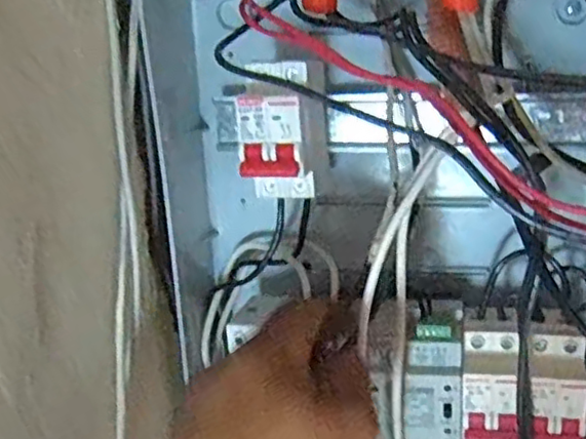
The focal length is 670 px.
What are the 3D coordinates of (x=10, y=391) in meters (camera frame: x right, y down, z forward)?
(-0.120, 0.076, 0.317)

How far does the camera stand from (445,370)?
0.386 m

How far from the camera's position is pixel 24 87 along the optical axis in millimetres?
316

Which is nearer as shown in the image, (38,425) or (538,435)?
(38,425)

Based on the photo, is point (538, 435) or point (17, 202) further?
point (538, 435)

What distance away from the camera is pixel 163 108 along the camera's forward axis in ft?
1.542

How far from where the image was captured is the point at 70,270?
1.157ft

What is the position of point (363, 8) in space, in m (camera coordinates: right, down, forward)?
(0.046, -0.132, 0.424)

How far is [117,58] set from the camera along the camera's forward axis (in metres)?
0.383

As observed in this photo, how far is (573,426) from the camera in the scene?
14.35 inches

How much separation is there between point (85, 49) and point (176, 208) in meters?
0.149

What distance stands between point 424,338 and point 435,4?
0.196m

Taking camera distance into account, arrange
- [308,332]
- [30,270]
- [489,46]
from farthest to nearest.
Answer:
1. [489,46]
2. [30,270]
3. [308,332]

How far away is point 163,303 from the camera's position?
0.442 m

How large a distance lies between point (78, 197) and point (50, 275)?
41 millimetres

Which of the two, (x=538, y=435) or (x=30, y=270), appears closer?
(x=30, y=270)

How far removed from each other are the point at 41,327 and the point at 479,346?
237 millimetres

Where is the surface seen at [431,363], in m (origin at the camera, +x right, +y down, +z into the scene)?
(0.083, 0.086, 0.387)

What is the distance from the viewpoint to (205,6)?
1.466 feet

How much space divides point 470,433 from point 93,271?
0.228 metres

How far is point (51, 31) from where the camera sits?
0.332 meters

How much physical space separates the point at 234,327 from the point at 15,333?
0.141m

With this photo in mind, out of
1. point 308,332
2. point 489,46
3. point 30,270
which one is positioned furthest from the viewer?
point 489,46
